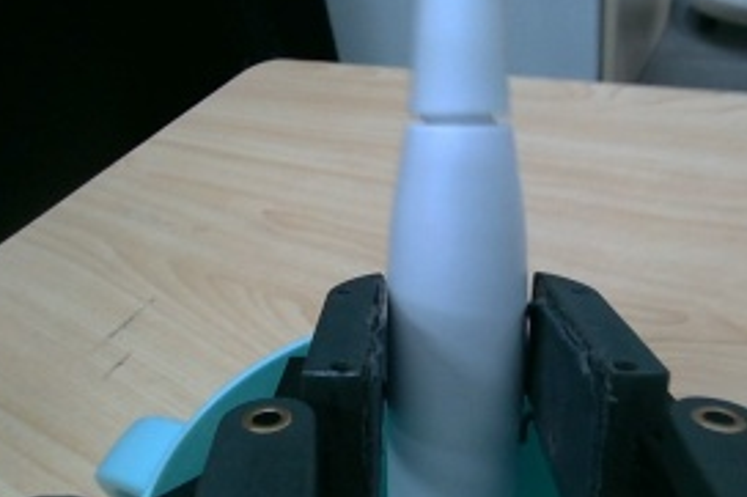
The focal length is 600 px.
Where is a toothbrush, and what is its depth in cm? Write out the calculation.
Position in the image: (460, 226)
Opposite edges: (391, 285), (525, 285)
Size in pixels = 525 - 391 = 134 px
Actual size ≈ 2.1 cm
Distance from the camera = focal length × actual size / size in pixels = 600 × 2.1 / 134 = 9.4 cm
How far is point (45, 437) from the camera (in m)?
0.25
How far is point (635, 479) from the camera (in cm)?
7.3
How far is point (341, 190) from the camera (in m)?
0.35
